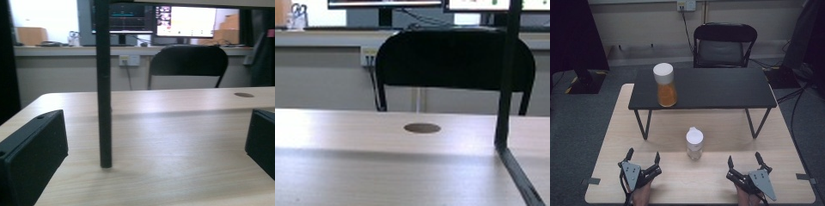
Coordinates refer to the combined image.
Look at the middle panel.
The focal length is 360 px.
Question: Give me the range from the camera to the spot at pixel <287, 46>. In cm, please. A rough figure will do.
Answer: That's 160 cm.

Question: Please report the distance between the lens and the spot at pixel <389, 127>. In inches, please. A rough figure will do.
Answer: Its depth is about 20 in.

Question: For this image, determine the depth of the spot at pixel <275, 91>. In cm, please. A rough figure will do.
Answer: It's roughly 164 cm from the lens.

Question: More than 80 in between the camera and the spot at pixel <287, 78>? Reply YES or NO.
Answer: NO

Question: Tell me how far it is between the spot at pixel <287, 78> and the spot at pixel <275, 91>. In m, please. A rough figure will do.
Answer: ~0.09 m

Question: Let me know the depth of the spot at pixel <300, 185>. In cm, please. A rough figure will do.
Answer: 32 cm.

